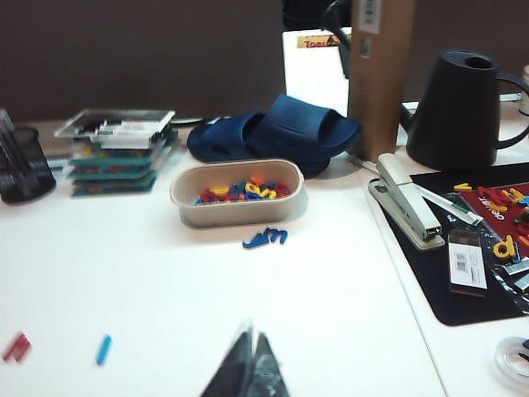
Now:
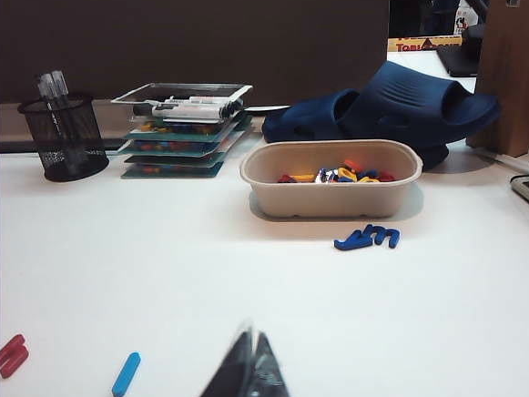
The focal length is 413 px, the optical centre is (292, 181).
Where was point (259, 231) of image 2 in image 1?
[187, 238]
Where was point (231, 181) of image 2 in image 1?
[164, 196]
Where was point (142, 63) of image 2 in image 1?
[74, 88]
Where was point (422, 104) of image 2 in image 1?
[305, 131]
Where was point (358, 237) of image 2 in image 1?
[259, 238]
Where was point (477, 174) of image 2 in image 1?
[348, 178]
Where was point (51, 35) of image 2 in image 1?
out of view
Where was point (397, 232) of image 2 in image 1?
[286, 232]
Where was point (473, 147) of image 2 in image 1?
[350, 154]
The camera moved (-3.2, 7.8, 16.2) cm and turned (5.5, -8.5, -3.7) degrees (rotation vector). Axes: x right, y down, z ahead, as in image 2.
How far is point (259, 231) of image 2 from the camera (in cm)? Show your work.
Match in image 1: (187, 238)
Lens distortion: small
Without the rotation = (187, 238) rotated by (-5.5, 8.5, 3.7) degrees = (244, 272)
Disparity in y = 272 - 231 = 41 px
Pixels from centre = 272 - 181 = 91 px
Depth = (focal length × move down - pixels from centre × move ahead) / disparity = (413 × 7.8 - 91 × 16.2) / 41 = (3221.4 - 1474.2) / 41 = 1747.2 / 41 = 42.6 cm
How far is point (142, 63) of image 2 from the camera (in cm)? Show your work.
Match in image 1: (74, 88)
Lens distortion: small
Without the rotation = (74, 88) rotated by (-5.5, 8.5, 3.7) degrees = (155, 122)
Disparity in y = 122 - 63 = 59 px
Pixels from centre = 122 - 181 = -59 px
Depth = (focal length × move down - pixels from centre × move ahead) / disparity = (413 × 7.8 - (-59) × 16.2) / 59 = (3221.4 - (-955.8)) / 59 = 4177.2 / 59 = 70.8 cm
